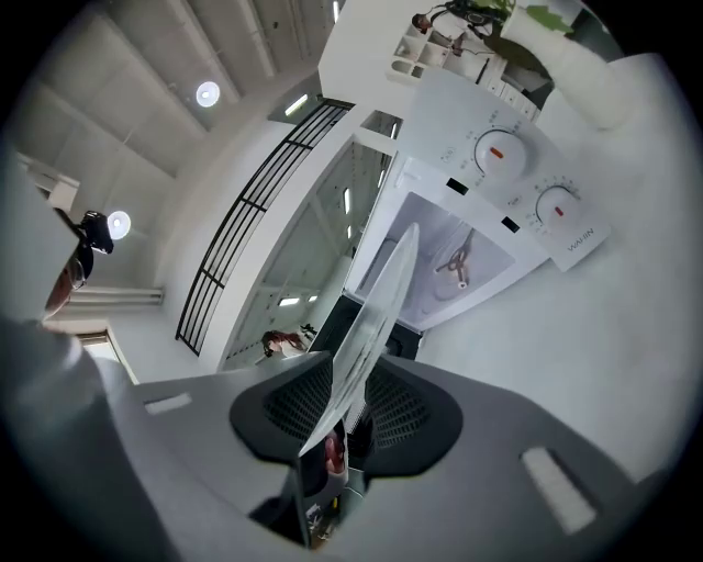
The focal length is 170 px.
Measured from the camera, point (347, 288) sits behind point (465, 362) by 0.160m.
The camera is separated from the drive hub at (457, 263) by 0.346m.
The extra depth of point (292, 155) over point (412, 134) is 2.611m.
